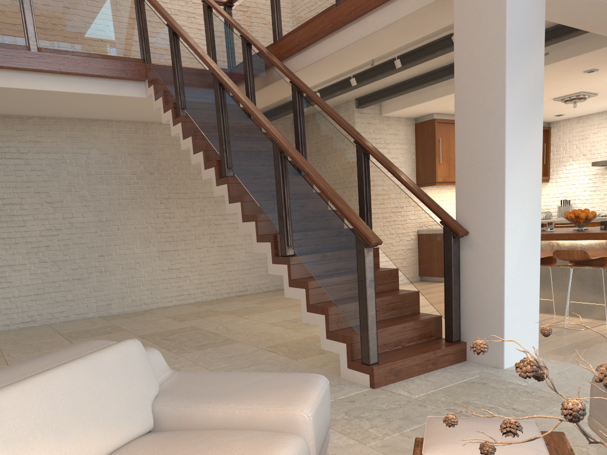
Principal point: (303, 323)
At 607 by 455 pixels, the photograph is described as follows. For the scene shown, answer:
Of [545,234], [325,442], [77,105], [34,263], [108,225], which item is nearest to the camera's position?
[325,442]

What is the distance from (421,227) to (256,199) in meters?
1.51

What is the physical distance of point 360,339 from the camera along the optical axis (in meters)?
3.88

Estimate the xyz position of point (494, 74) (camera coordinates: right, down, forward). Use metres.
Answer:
(1.33, -1.73, 3.60)

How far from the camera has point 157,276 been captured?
8.27m

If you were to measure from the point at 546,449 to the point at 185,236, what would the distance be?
7480 mm

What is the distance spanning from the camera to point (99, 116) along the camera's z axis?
7.32m

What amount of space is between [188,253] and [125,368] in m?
6.63

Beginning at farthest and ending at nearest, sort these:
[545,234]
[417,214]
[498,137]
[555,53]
[555,53] > [545,234] > [417,214] > [498,137]

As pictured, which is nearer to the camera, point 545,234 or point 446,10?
point 446,10

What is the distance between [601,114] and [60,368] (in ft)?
35.1

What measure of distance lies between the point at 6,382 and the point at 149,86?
5.62 meters

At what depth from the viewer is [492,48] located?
3582 mm

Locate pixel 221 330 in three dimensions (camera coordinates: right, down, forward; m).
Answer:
(-0.98, 0.08, 6.14)

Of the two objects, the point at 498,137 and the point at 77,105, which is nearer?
the point at 498,137

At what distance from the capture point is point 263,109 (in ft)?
19.8

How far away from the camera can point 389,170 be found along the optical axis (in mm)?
4437

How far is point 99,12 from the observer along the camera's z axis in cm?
606

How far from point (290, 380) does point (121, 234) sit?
642cm

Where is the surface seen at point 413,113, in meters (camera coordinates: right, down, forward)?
(1.79, -3.43, 8.41)

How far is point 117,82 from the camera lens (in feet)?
20.6

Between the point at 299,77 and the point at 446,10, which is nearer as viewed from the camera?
the point at 446,10

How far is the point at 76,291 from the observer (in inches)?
300
